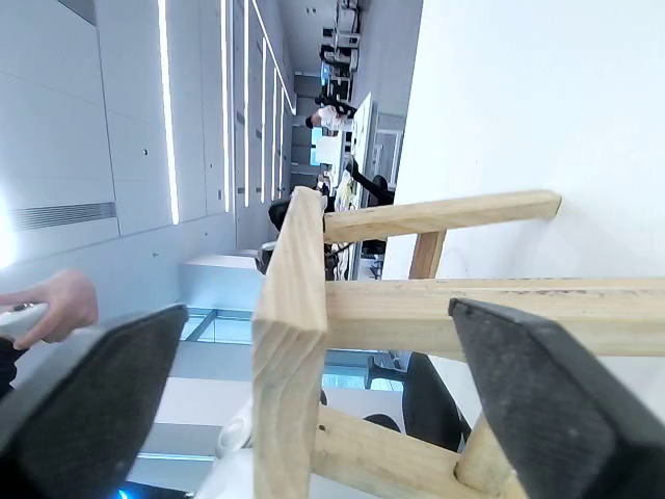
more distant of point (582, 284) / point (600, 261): point (600, 261)
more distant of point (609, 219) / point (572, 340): point (609, 219)
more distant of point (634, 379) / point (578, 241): point (578, 241)
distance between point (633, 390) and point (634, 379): 0.6 cm
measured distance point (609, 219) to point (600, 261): 2.4 cm
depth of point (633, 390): 17.1 cm
